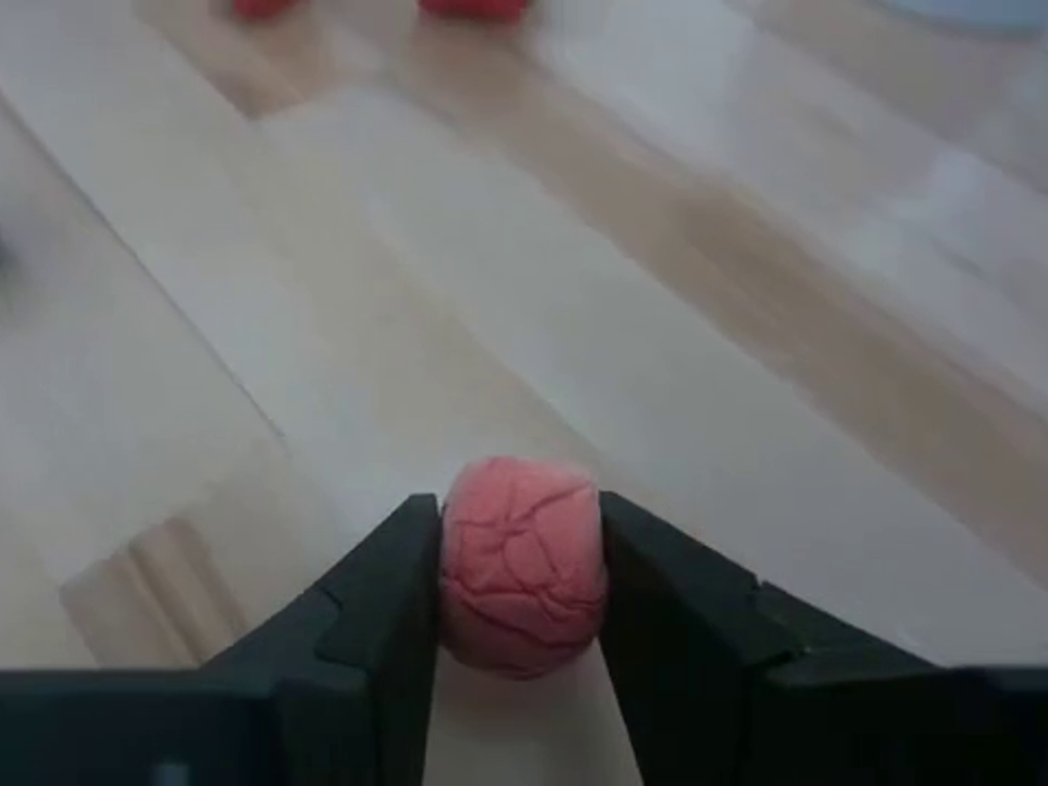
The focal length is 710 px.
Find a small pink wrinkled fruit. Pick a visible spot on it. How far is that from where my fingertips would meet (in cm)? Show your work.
Where the fingertips would meet: at (514, 519), depth ≈ 10.9 cm
Small pink wrinkled fruit: at (522, 579), depth ≈ 8.9 cm
Forward = object depth − fingertip depth = 8.9 − 10.9 = -2.0 cm
Right of the fingertips ≈ -0.1 cm
Down from the fingertips ≈ 0.4 cm
Distance = √(forward² + right² + down²) = √((-2.0)² + (-0.1)² + 0.4²) = 2.0 cm
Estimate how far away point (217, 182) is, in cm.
16.5
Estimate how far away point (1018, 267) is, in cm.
17.3
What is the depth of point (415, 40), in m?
0.20
